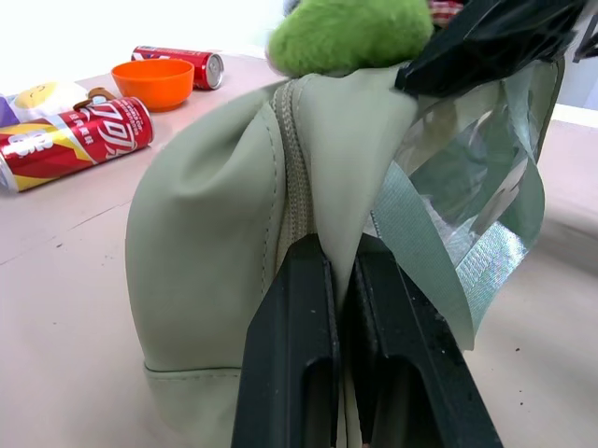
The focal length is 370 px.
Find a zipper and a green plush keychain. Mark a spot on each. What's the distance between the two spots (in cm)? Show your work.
Zipper: pixel (297, 217), depth: about 9.9 cm
Green plush keychain: pixel (329, 36), depth: about 11.3 cm
Difference in the image plane: about 5.7 cm
Depth difference = 11.3 - 9.9 = 1.4 cm
Distance = sqrt(difference in the image plane^2 + depth difference^2) = sqrt(5.7^2 + 1.4^2) = 5.9 cm
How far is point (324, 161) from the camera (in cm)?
8.8
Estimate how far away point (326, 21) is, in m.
0.11
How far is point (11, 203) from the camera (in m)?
0.32
